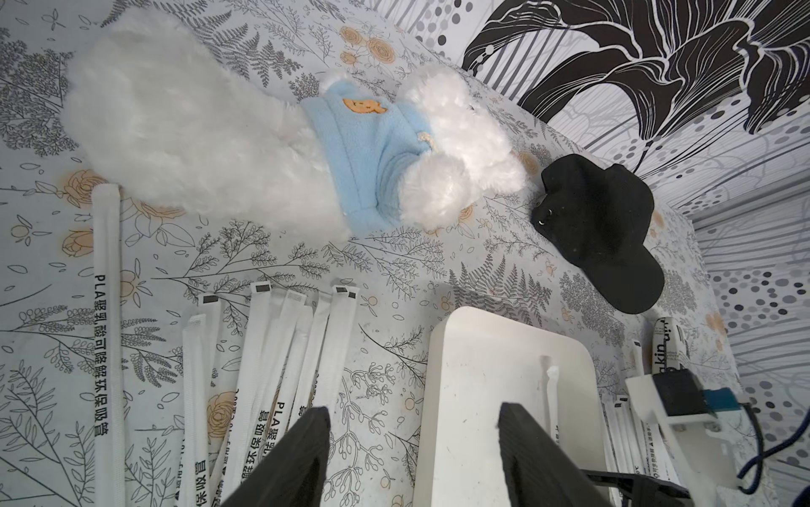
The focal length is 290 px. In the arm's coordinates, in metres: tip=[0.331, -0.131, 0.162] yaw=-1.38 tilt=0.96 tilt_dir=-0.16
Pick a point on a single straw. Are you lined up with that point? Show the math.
Single straw: at (104, 308)
Spot straight below the gripper: (325, 401)
Gap right in the image ≈ -0.143 m
Gap up in the image ≈ 0.053 m
Image right, in the arm's axes = (cos(yaw), sin(yaw)) = (cos(-1.38), sin(-1.38)) = (0.190, -0.982)
Image up, in the arm's axes = (-sin(yaw), cos(yaw)) = (0.982, 0.190)
Move = gap right × image right + gap up × image up = -0.143 × (0.190, -0.982) + 0.053 × (0.982, 0.190) = (0.025, 0.150) m
Goal = tip + move = (0.331, -0.131) + (0.025, 0.150) = (0.356, 0.019) m
Distance to move = √(0.025² + 0.150²) = 0.152 m
Lined up (within 0.02 m)? 0.152 ≥ 0.02, so no
